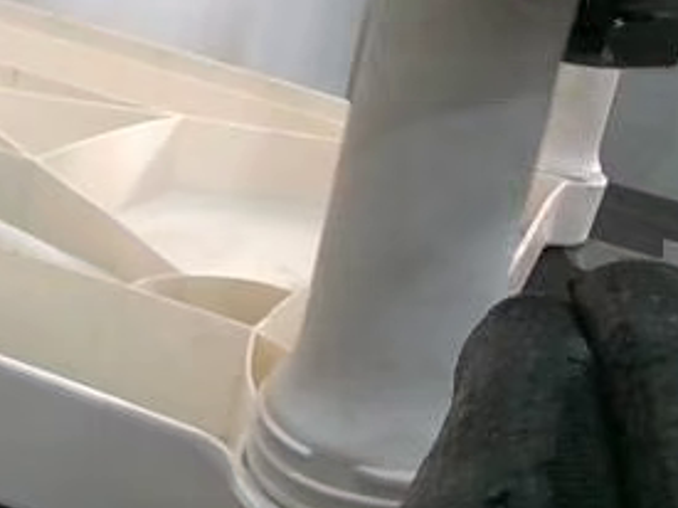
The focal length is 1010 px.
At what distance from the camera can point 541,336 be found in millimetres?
83

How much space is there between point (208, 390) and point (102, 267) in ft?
0.182

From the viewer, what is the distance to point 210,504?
0.237 meters

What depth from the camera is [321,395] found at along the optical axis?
22.1 cm

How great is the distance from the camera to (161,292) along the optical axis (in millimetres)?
276

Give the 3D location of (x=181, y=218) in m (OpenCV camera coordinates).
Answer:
(-0.060, -0.015, 0.414)

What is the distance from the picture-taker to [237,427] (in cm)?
24.2

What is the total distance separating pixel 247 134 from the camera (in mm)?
463

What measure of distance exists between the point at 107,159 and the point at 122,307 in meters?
0.141

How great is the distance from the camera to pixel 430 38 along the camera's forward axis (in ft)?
0.612

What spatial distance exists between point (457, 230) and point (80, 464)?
4.28 inches

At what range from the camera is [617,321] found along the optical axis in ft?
0.260

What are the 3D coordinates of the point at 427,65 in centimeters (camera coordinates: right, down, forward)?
(1.7, -3.6, 18.9)

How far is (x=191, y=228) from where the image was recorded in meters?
0.407

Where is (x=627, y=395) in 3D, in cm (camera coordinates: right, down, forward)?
(2.0, 1.0, 7.0)
